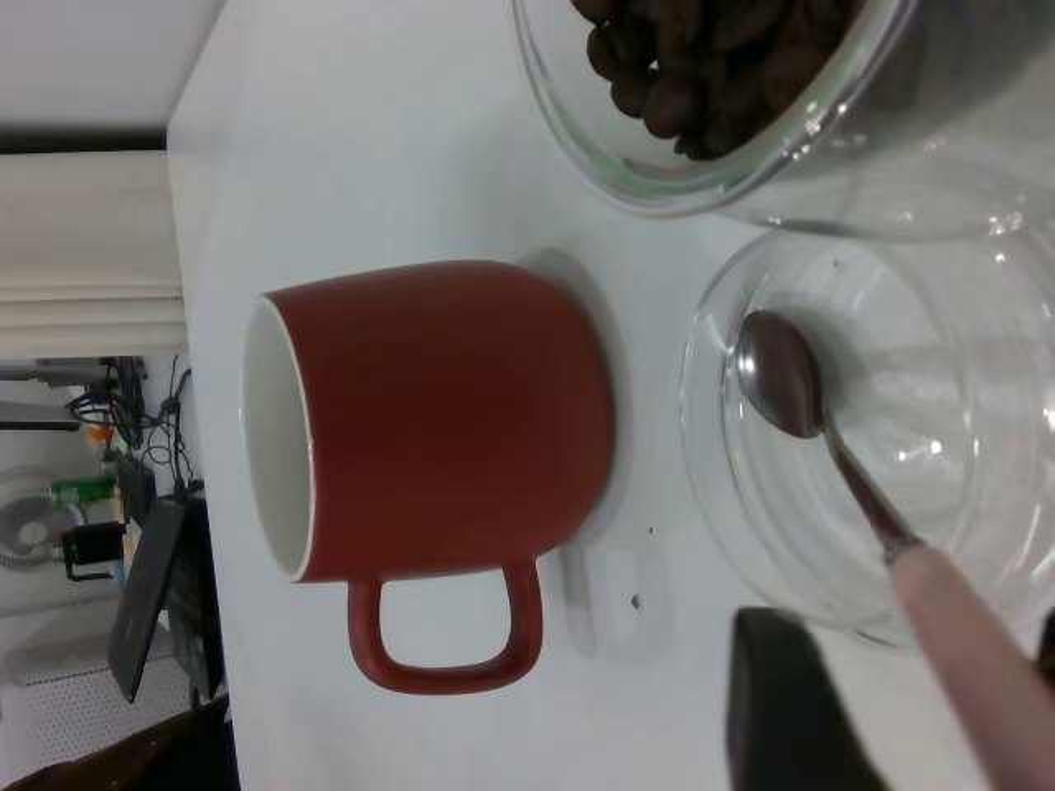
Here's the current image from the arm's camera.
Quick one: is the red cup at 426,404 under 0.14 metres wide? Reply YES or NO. YES
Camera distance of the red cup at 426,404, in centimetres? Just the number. 25.3
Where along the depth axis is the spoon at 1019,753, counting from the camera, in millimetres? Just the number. 121
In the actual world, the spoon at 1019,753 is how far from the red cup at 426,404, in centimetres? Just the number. 16.2
